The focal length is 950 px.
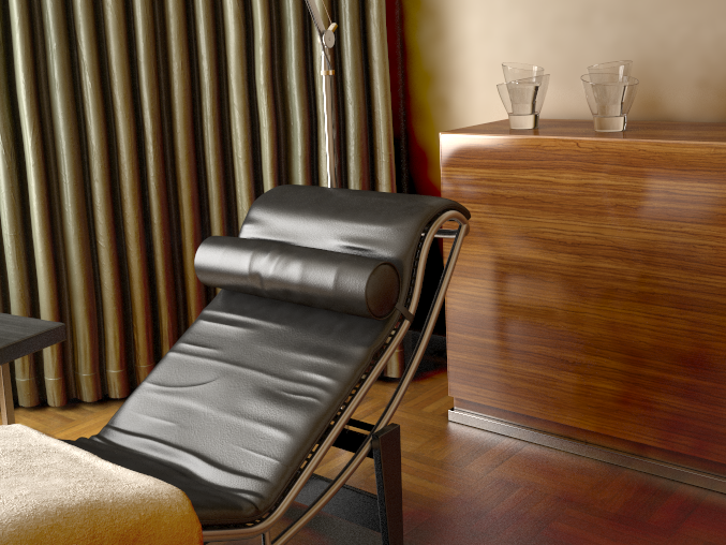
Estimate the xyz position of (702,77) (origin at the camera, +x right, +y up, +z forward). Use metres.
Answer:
(0.97, 0.55, 2.67)

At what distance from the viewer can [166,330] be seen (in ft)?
10.7

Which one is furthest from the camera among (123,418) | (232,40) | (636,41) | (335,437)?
(232,40)

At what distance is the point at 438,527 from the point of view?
7.81ft

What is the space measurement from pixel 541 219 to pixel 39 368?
177cm

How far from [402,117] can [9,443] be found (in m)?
1.94

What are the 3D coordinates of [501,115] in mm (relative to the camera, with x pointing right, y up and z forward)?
(459, 521, 3111)

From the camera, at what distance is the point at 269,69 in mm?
3075

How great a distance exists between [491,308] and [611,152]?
1.98 ft

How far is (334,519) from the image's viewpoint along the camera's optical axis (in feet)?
8.00

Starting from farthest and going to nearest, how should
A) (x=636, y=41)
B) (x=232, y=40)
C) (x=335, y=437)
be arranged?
(x=232, y=40) > (x=636, y=41) > (x=335, y=437)

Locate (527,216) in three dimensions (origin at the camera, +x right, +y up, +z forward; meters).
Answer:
(0.46, 0.16, 2.63)

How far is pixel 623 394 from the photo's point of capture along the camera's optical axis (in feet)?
8.44

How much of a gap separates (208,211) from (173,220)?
0.41 ft

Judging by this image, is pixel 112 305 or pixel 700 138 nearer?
pixel 700 138

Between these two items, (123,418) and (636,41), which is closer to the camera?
(123,418)

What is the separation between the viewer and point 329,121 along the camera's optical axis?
104 inches

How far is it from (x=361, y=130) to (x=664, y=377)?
1250mm

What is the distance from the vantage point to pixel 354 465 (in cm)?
206

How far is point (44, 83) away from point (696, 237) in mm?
2058

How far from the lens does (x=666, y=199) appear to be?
237cm

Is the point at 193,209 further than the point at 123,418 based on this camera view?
Yes

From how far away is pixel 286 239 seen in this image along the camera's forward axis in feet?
7.78
